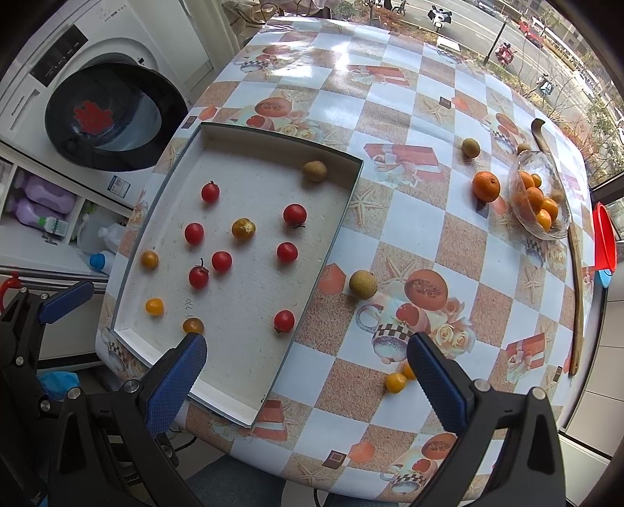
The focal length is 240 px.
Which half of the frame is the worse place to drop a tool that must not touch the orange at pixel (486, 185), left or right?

right

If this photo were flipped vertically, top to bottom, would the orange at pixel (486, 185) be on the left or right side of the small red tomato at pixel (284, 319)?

right

